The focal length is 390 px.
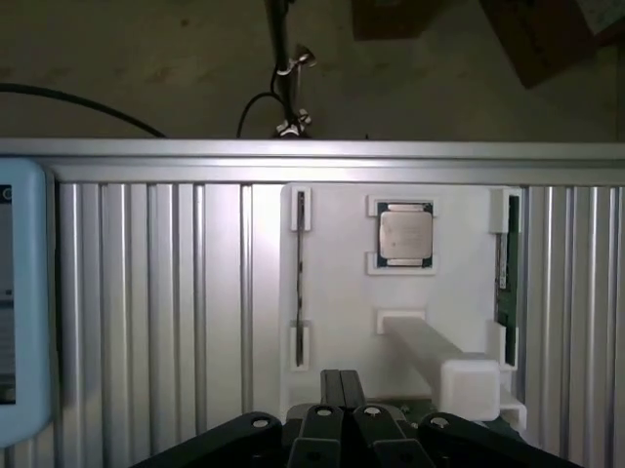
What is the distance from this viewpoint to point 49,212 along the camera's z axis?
29.4cm

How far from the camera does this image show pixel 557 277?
0.334 meters

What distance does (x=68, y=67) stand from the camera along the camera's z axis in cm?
115.1

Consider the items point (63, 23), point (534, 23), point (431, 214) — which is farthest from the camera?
point (63, 23)

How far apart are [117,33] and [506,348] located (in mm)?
1342

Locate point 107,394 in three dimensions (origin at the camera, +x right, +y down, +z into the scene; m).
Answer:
(-0.172, 0.132, 0.322)

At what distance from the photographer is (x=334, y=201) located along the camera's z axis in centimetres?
31.9

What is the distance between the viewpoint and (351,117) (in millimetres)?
1177

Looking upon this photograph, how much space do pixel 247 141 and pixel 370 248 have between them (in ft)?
0.448

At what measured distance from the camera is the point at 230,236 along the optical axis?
1.068 feet

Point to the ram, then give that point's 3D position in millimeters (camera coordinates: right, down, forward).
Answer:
(505, 268), at (155, 24, 306)

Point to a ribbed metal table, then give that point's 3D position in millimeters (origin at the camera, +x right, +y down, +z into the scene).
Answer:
(146, 311), at (-139, 62, 323)

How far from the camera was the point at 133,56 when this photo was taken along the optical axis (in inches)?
45.60

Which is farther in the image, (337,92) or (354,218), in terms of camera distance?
(337,92)

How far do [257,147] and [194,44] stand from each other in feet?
3.399

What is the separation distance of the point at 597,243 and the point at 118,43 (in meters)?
1.321

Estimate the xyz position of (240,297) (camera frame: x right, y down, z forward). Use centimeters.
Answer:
(-6.0, 5.0, 32.7)

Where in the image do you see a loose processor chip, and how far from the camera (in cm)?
(404, 235), 30.8 cm

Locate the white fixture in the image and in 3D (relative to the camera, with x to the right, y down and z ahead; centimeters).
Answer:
[342, 292], at (2.5, 4.4, 31.9)

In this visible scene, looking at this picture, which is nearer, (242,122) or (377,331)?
(377,331)

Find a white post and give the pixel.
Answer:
(431,346)

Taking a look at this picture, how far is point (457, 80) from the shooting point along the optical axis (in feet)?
3.916
